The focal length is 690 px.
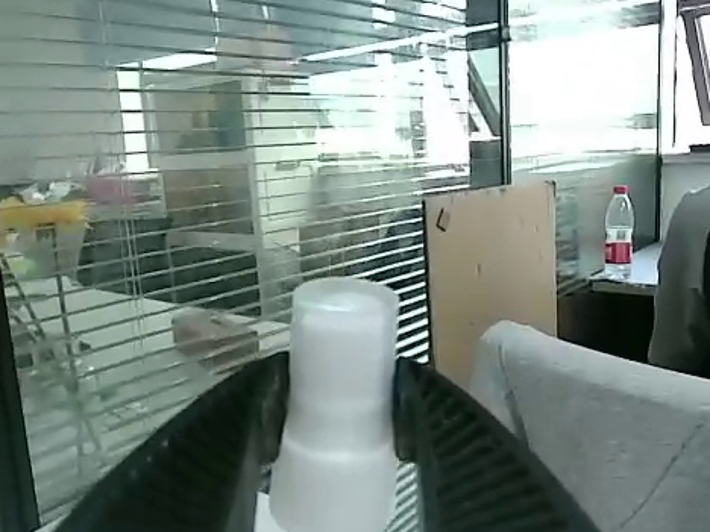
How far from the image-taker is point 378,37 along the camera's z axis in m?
0.977

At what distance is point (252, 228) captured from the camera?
82.6cm

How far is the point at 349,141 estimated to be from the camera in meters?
0.944

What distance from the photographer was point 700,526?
0.420 meters

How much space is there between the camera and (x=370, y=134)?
97.6 cm

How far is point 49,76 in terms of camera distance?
634 mm

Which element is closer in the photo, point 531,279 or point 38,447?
point 38,447

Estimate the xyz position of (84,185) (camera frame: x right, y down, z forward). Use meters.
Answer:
(-0.263, -0.078, 0.669)

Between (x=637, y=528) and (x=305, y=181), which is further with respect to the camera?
(x=305, y=181)

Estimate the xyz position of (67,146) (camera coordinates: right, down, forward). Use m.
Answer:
(-0.272, -0.114, 0.652)

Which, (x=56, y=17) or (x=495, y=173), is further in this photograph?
(x=495, y=173)

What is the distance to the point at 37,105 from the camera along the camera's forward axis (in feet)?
2.061

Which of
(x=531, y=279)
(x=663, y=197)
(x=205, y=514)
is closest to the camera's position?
(x=205, y=514)

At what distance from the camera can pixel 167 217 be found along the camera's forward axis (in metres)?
0.740

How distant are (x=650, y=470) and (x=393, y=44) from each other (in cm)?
73.8

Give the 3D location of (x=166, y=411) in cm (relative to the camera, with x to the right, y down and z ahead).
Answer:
(-20.7, 15.9, 75.8)

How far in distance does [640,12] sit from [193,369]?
1.463 meters

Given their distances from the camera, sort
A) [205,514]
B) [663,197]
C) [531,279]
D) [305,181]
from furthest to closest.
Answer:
[663,197] > [531,279] > [305,181] > [205,514]

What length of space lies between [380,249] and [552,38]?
0.661m

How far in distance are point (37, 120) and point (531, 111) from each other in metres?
0.945

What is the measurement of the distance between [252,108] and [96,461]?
1.393ft

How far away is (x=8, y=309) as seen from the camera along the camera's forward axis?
0.627 meters

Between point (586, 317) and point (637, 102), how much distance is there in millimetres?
577
